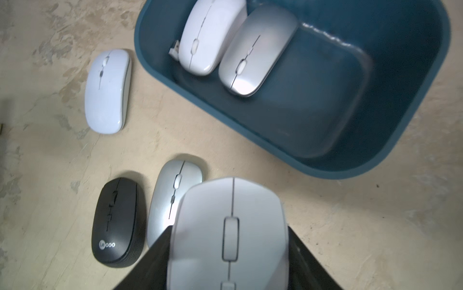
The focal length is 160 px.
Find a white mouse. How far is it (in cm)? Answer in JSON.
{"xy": [108, 79], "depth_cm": 21.1}
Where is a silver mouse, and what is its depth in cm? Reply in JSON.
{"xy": [262, 37], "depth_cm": 18.3}
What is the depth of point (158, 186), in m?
0.188
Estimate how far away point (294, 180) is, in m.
0.186
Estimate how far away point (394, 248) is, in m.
0.163
